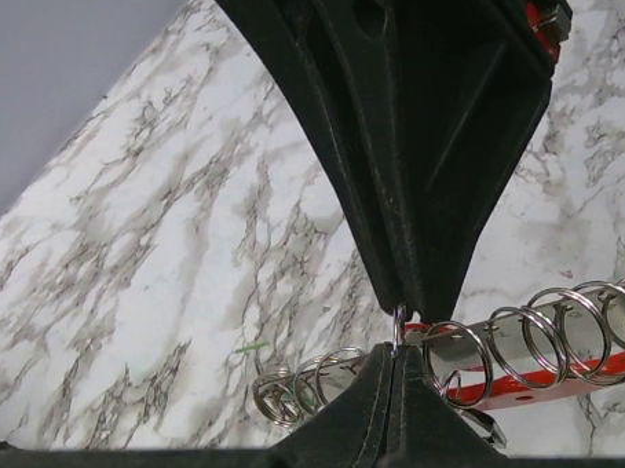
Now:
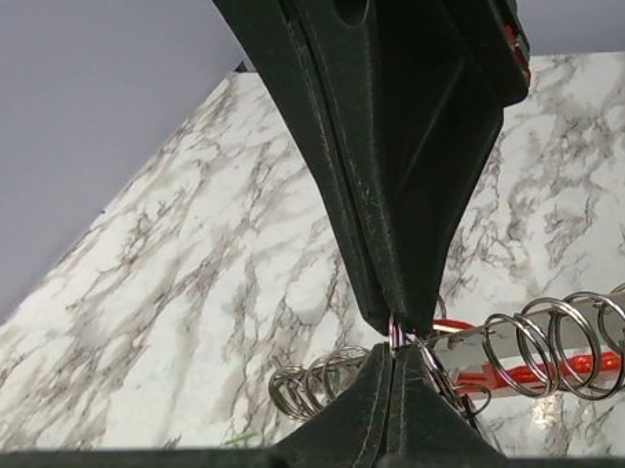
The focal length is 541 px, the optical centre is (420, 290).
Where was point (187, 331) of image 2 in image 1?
[196, 231]
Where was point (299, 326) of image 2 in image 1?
[314, 234]
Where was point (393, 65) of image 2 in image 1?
moved
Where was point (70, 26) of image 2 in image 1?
out of view
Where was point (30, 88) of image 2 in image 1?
out of view
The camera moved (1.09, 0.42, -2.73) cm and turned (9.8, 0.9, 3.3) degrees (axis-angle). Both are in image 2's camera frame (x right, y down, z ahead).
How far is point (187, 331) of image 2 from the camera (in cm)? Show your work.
Match in image 1: (196, 231)
Lens distortion: small
Without the rotation = (196, 231) rotated by (-9.8, -0.9, -3.3) degrees = (186, 337)
Parallax in y = 337 - 331 = 6 px, too small to triangulate
Estimated depth: about 52.3 cm
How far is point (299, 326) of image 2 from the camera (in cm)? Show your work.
Match in image 1: (314, 234)
Lens distortion: small
Without the rotation = (314, 234) rotated by (-9.8, -0.9, -3.3) degrees = (305, 333)
Parallax in y = 333 - 326 = 7 px, too small to triangulate
Estimated depth: about 48.9 cm
